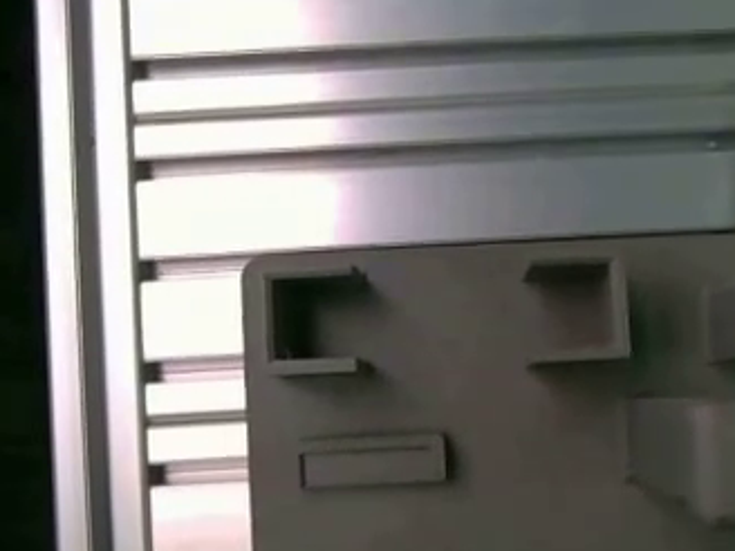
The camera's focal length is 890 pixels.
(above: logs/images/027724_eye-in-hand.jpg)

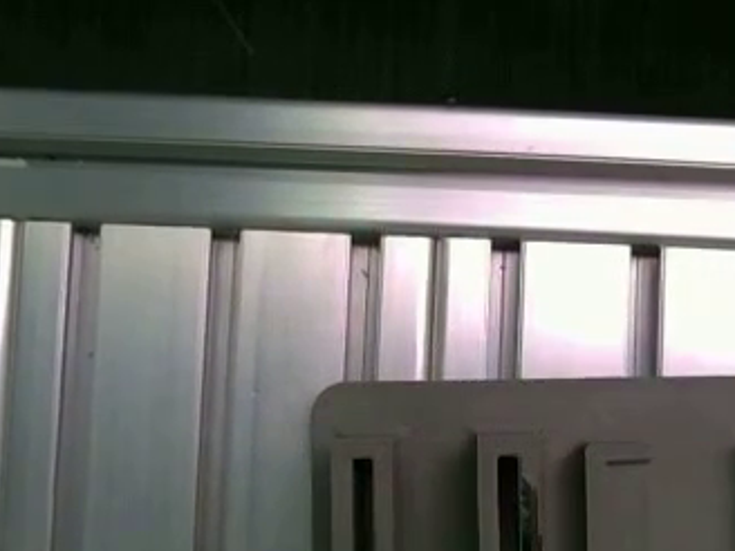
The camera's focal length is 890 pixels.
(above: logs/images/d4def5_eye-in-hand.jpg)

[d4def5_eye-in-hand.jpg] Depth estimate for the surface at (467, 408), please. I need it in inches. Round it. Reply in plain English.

In camera coordinates, the surface at (467, 408) has a depth of 9 in.

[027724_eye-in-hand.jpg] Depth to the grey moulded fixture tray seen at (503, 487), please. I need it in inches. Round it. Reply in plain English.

The estimated depth of the grey moulded fixture tray seen at (503, 487) from the camera is 13 in.

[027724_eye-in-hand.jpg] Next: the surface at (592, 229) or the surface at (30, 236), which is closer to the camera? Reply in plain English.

When the surface at (592, 229) and the surface at (30, 236) are compared by distance to the camera, the closer is the surface at (592, 229).

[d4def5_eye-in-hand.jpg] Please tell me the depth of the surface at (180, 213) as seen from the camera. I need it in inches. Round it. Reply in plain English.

The distance from the camera to the surface at (180, 213) is 10 in.

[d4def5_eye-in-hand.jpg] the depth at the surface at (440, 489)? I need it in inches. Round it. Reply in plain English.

The surface at (440, 489) appears at a camera distance of 9 in.

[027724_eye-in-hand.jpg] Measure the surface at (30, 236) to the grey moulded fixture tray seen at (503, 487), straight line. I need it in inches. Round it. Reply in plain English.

The grey moulded fixture tray seen at (503, 487) lies at a distance from the surface at (30, 236) of about 41 in.

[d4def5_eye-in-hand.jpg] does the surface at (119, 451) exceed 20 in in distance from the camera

No.

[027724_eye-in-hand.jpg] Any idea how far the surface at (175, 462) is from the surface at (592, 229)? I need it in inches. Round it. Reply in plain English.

The distance from the surface at (175, 462) to the surface at (592, 229) is 7 in.

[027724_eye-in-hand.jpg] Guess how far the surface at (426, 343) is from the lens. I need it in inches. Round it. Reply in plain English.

Along the camera's viewing axis, the surface at (426, 343) is 13 in out.

